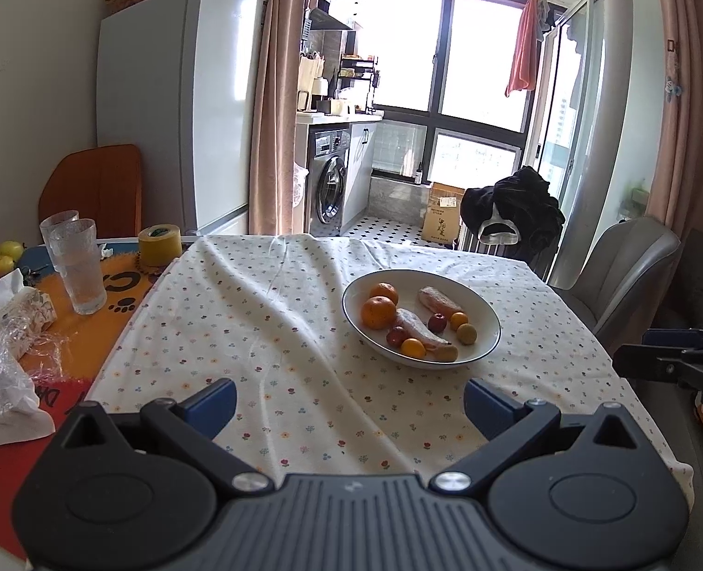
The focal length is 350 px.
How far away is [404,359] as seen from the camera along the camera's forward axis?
14.05 inches

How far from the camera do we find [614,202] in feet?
3.713

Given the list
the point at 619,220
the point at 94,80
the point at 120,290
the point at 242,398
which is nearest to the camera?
the point at 242,398

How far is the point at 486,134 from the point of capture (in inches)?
101.18

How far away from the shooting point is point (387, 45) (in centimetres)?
249.2

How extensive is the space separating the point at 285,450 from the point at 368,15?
3.030m

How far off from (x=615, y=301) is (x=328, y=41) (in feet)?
9.549

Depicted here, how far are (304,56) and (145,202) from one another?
112.4cm

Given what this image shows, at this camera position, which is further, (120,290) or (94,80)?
(94,80)

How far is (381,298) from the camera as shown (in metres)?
0.441

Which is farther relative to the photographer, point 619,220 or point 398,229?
point 398,229

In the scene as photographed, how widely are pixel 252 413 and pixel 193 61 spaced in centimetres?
100.6

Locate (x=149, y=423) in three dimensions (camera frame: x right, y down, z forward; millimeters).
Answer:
(-53, 36, 74)

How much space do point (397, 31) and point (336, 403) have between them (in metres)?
3.151

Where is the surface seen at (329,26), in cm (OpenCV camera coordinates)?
(-15.2, -182.5, 192.3)

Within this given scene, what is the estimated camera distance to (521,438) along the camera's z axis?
2.77 inches

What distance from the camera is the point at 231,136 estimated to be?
1.105m

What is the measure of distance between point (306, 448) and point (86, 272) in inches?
15.29

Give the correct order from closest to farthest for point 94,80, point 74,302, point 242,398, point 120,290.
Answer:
point 242,398
point 74,302
point 120,290
point 94,80

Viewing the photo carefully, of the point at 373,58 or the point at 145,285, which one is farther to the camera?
the point at 373,58

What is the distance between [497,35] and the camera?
6.847ft

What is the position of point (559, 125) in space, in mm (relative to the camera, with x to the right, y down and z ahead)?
(1385, -1086, 1822)

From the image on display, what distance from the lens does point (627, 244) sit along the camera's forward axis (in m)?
1.018
